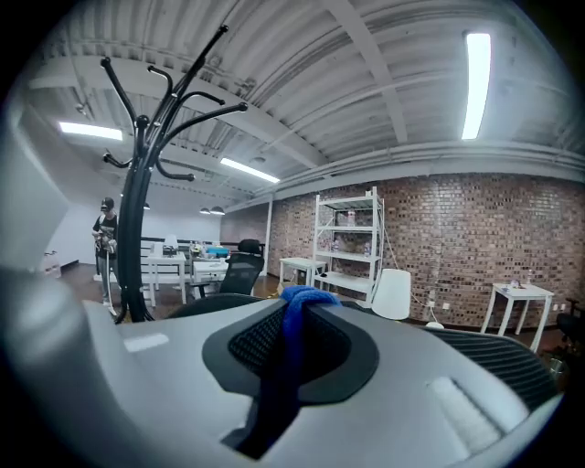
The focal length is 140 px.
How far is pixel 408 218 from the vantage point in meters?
1.854

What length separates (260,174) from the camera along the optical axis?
2534mm

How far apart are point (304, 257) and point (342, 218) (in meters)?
1.324

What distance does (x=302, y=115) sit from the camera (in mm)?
1704

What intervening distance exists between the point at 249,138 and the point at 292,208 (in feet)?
6.731

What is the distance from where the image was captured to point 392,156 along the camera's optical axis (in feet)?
5.731

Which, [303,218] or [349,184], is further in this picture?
[303,218]

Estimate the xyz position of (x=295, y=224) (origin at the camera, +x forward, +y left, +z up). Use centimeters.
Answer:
(365.5, -4.0, 20.2)

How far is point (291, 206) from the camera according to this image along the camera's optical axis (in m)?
3.825

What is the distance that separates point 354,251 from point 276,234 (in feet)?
7.913

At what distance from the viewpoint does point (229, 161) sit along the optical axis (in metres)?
2.070

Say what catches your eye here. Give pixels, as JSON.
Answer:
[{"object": "cloth", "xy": [294, 338]}]

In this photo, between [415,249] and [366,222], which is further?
[366,222]

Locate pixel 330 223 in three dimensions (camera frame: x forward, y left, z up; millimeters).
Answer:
(2813, -753, 177)

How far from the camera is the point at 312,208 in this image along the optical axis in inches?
129.57

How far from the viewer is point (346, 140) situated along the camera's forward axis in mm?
2121

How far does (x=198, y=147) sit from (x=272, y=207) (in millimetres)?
2651
